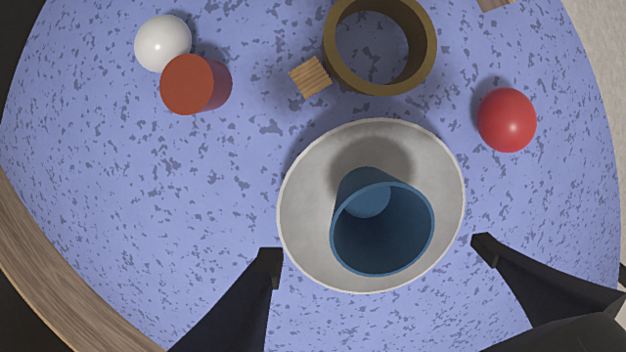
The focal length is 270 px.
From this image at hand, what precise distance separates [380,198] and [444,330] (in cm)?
27.7

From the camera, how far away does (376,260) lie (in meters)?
0.22

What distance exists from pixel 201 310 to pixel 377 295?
24.9cm

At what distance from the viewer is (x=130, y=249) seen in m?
0.31

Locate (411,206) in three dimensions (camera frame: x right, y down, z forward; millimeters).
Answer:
(85, 27, 222)

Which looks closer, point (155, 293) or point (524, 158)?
point (524, 158)

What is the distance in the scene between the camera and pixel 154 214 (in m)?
0.29

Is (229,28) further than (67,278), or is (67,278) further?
(67,278)

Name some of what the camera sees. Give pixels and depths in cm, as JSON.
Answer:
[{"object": "bowl", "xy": [351, 153], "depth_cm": 25.6}, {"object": "cup", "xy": [379, 223], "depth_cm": 26.1}, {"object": "ball", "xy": [506, 119], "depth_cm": 19.4}, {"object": "cube", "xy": [310, 77], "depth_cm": 21.8}, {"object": "cylinder", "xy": [195, 84], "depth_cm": 19.6}]

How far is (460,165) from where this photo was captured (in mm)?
268

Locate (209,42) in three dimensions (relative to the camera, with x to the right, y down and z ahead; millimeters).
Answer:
(-102, -132, 232)

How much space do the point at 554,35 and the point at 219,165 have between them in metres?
0.44

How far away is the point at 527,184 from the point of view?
0.900 ft

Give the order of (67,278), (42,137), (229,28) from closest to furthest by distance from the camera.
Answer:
(229,28) < (42,137) < (67,278)

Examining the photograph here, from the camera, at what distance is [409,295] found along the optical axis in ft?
1.06

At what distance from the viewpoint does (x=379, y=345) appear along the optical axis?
14.03 inches

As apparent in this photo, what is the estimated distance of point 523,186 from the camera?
275mm
